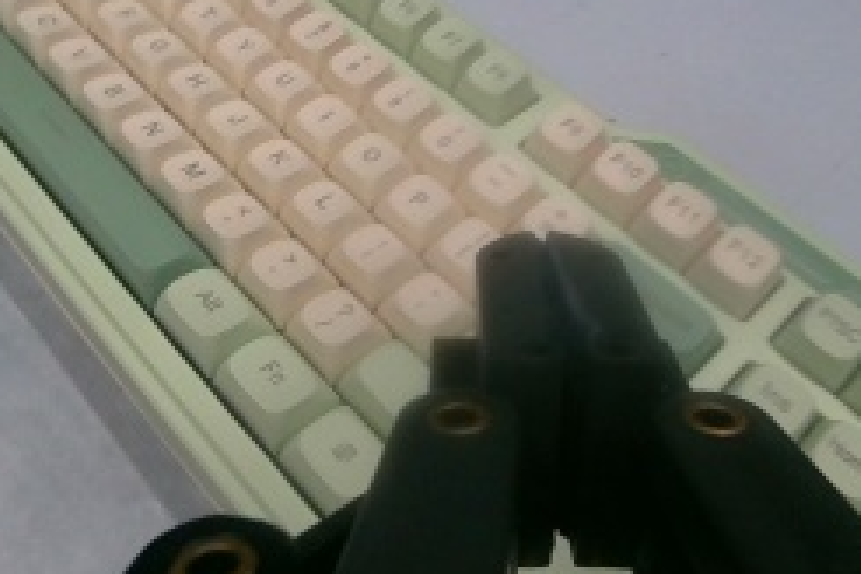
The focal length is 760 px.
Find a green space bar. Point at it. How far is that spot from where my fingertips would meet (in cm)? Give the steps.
Where the fingertips would meet: at (537, 320), depth ≈ 11.2 cm
Green space bar: at (148, 250), depth ≈ 17.4 cm
Forward = object depth - fingertip depth = 17.4 - 11.2 = 6.2 cm
Right of the fingertips ≈ -8.4 cm
Down from the fingertips ≈ -1.2 cm
Straight-line distance = √(forward² + right² + down²) = √(6.2² + (-8.4)² + (-1.2)²) = 10.5 cm
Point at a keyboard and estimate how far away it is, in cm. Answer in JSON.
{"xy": [250, 145], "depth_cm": 19.9}
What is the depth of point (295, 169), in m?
0.19
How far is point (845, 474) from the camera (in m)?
0.16
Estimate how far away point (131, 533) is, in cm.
16.3
